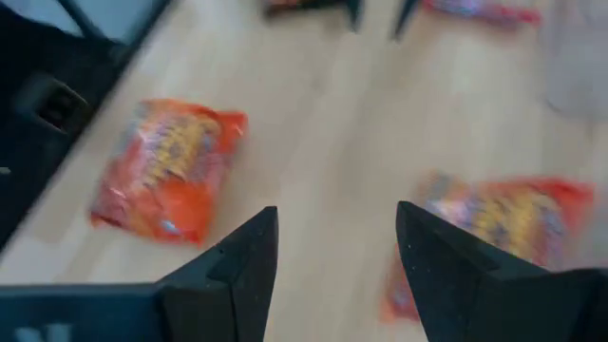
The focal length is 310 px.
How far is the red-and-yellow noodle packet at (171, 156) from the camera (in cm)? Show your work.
Actual size ≈ 13.2 cm
Edges: (143, 234), (191, 105)
Size in pixels = sqrt((191 - 143)^2 + (234 - 105)^2) = 138 px
Depth = focal length * actual size / size in pixels = 310 * 13.2 / 138 = 29.7 cm
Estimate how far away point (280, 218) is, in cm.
29.6
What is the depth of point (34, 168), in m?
0.325
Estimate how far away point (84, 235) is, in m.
0.297
